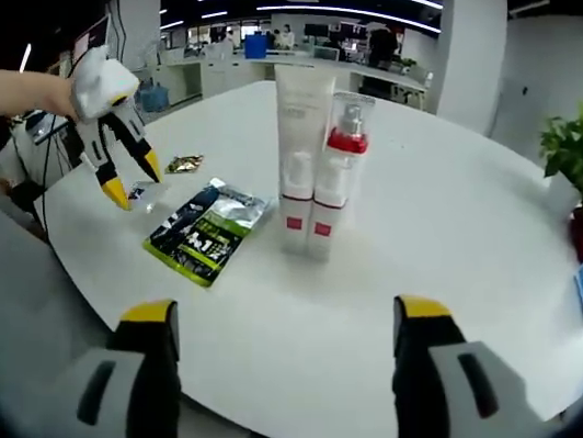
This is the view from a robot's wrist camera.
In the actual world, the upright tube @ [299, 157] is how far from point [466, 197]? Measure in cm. around 39.0 centimeters
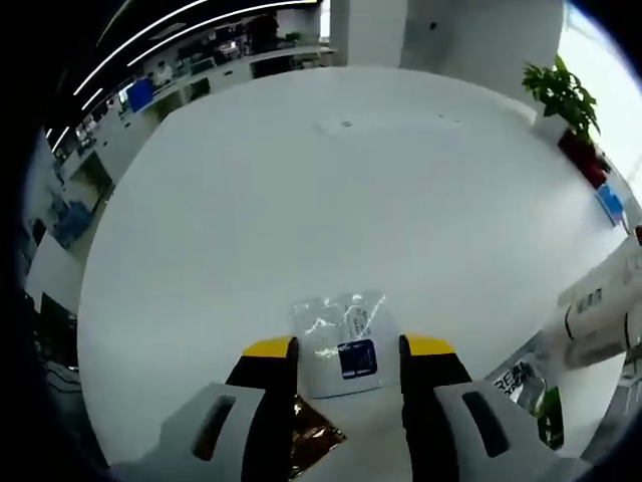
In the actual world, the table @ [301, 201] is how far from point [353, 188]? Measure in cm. around 5.0 centimeters
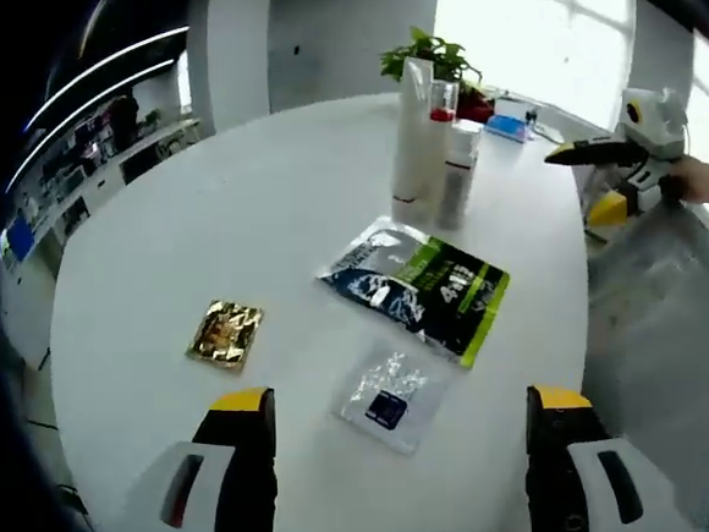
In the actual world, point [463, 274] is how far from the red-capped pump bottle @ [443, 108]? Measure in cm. around 18.7 centimeters
